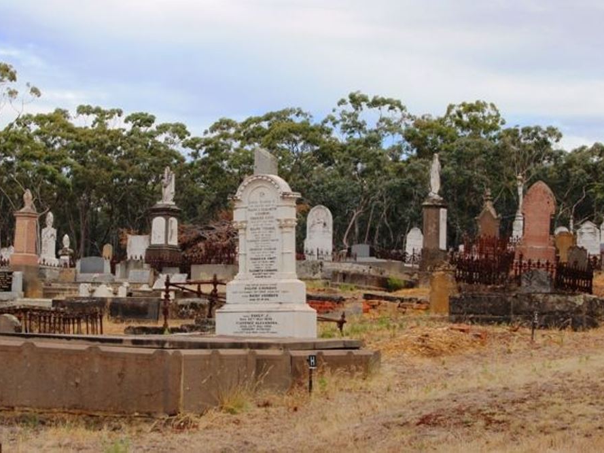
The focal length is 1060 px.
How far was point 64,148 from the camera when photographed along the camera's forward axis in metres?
69.9

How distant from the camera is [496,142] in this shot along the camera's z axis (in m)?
69.2

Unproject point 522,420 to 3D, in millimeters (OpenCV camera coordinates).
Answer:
(2034, 1784, 9820)

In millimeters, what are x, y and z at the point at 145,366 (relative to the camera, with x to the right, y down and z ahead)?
(-1690, 1507, 11449)

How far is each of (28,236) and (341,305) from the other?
56.2ft

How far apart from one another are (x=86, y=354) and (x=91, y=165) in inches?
2349

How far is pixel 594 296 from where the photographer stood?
21.0 metres

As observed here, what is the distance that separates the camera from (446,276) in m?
23.5

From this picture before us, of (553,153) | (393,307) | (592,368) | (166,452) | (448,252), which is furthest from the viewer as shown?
(553,153)

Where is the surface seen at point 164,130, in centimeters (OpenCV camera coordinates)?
(-947, -666, 7337)

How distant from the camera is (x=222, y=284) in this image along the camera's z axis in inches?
912

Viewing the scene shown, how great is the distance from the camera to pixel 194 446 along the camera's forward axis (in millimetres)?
10290

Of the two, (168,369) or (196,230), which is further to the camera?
(196,230)

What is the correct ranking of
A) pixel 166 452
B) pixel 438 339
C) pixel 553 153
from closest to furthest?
pixel 166 452
pixel 438 339
pixel 553 153

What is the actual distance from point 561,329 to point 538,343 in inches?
75.0

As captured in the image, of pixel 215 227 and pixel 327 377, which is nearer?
pixel 327 377

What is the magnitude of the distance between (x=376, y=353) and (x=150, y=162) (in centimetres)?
5730

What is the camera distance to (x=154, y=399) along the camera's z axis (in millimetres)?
11442

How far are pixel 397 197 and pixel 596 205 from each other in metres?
11.9

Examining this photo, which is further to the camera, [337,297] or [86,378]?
[337,297]

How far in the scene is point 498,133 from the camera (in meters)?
70.5

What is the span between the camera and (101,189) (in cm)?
6997

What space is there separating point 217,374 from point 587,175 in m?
56.5
